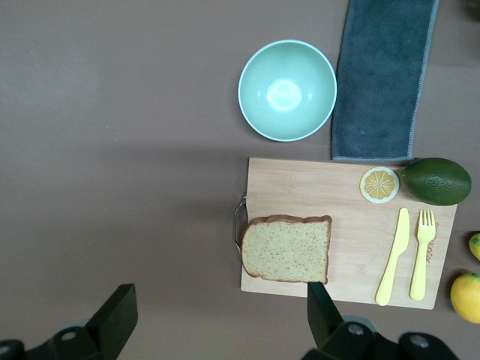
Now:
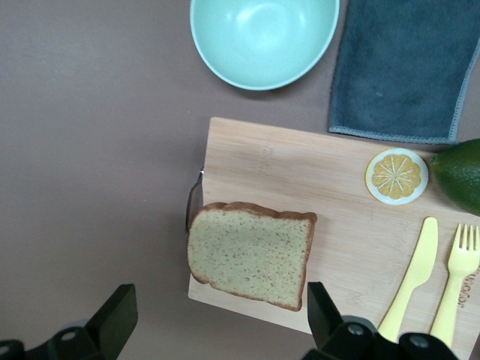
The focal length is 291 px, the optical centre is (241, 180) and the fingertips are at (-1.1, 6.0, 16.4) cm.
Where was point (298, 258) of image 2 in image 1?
[322, 248]
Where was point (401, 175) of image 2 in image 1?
[382, 183]
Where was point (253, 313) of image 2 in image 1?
[292, 293]
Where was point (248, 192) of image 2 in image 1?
[281, 207]
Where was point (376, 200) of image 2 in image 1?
[368, 201]
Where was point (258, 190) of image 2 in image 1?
[288, 204]
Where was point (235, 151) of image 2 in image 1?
[269, 180]
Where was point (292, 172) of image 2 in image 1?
[311, 190]
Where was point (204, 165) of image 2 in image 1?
[247, 192]
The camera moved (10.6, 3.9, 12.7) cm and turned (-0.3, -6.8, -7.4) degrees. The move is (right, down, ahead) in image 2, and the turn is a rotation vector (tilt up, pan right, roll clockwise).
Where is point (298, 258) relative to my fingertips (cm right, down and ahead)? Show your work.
Match in image 1: (322, 248)
Lens distortion: small
Without the rotation = (322, 248) rotated by (0.3, 6.8, 7.4) degrees = (351, 262)
Parallax in x = 351 − 298 = 53 px
Pixels from centre = 351 − 241 = 110 px
Depth = (focal length × move right − pixels from centre × move ahead) / parallax = (291 × 10.6 − 110 × 12.7) / 53 = (3084.6 − 1397) / 53 = 1687.6 / 53 = 31.8 cm
Right of the camera = (x − centre x) × depth / focal length = (298 − 241) × 31.8 / 291 = 6.2 cm
Down from the camera = (y − centre y) × depth / focal length = (258 − 180) × 31.8 / 291 = 8.5 cm
Offset = (right, down, depth) − fingertips = (6.2, 8.5, 31.8) − (-1.1, 6.0, 16.4) = (7.3, 2.5, 15.4) cm
Between the fingers? no
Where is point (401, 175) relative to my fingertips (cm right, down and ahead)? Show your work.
Match in image 1: (382, 183)
Lens distortion: small
Without the rotation = (382, 183) rotated by (0.3, 6.8, 7.4) degrees = (426, 203)
Parallax in y = 203 − 175 = 28 px
Pixels from centre = 203 − 180 = 23 px
Depth = (focal length × move down − pixels from centre × move ahead) / parallax = (291 × 3.9 − 23 × 12.7) / 28 = (1134.9 − 292.1) / 28 = 842.8 / 28 = 30.1 cm
Right of the camera ≈ 16.7 cm
Down from the camera ≈ -0.6 cm
Offset = (right, down, depth) − fingertips = (16.7, -0.6, 30.1) − (-1.1, 6.0, 16.4) = (17.8, -6.6, 13.7) cm
Between the fingers? no
